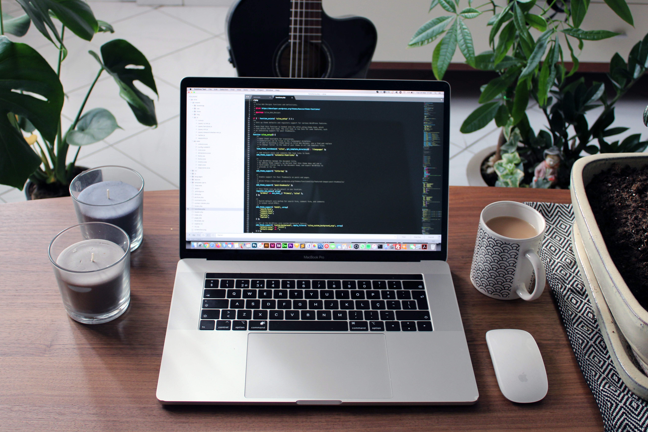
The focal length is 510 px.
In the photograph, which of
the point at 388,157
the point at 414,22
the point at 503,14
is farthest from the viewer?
the point at 414,22

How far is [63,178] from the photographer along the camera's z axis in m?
1.45

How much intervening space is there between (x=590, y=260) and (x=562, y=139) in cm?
93

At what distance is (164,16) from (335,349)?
9.44 ft

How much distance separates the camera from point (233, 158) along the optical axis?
0.75m

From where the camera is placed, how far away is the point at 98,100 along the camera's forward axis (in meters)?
2.37

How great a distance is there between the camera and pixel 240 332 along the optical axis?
2.25ft

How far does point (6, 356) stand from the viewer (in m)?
0.66

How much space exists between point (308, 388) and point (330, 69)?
1160 millimetres

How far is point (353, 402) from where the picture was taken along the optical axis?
2.01ft

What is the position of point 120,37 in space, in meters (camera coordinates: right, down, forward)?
(-1.11, -0.98, 2.77)

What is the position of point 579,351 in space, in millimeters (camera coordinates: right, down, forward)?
(344, 182, 690)

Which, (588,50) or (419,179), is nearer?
(419,179)

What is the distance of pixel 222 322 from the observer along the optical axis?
0.69 m

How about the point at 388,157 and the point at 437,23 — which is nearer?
the point at 388,157

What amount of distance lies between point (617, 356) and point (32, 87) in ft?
2.93

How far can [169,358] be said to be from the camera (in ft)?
2.14

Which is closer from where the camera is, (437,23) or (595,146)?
(437,23)

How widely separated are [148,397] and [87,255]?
0.71 feet

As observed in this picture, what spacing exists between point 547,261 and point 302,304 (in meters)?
0.40

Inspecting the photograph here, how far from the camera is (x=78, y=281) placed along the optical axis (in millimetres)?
656

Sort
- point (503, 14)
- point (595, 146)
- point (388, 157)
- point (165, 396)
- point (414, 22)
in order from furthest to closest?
point (414, 22)
point (595, 146)
point (503, 14)
point (388, 157)
point (165, 396)

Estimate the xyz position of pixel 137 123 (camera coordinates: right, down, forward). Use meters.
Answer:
(-0.84, -0.41, 2.28)
